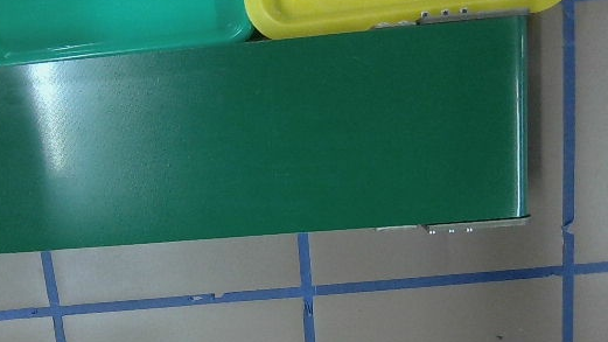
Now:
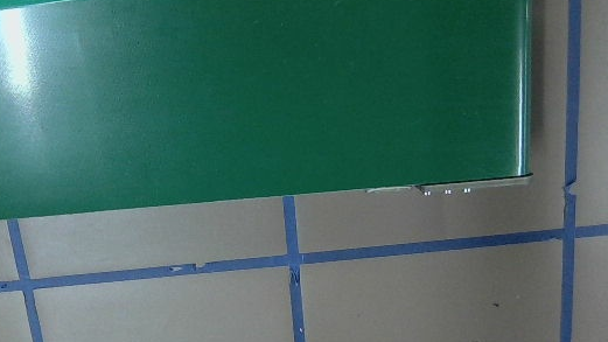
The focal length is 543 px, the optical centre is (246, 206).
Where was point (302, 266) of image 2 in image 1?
[315, 298]
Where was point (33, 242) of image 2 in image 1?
[63, 271]
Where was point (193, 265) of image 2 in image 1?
[212, 295]
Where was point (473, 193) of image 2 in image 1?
[475, 232]
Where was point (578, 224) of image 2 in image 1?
[576, 262]
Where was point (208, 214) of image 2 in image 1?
[227, 247]
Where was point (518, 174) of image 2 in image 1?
[517, 215]
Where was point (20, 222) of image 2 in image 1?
[53, 253]
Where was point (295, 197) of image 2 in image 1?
[309, 234]
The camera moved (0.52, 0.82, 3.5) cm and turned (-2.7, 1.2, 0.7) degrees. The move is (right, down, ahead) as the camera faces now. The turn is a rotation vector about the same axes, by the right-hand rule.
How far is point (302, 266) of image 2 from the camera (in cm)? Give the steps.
Match in image 1: (315, 298)
Lens distortion: small
Without the rotation = (315, 298) rotated by (2.7, -1.2, -0.7) degrees = (304, 271)
Disparity in y = 271 - 266 = 5 px, too small to triangulate
Depth ≈ 48.7 cm
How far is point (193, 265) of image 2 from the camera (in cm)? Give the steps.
Match in image 1: (212, 295)
Lens distortion: small
Without the rotation = (212, 295) rotated by (2.7, -1.2, -0.7) degrees = (202, 269)
Disparity in x = 202 - 193 = 9 px, too small to triangulate
Depth ≈ 49.1 cm
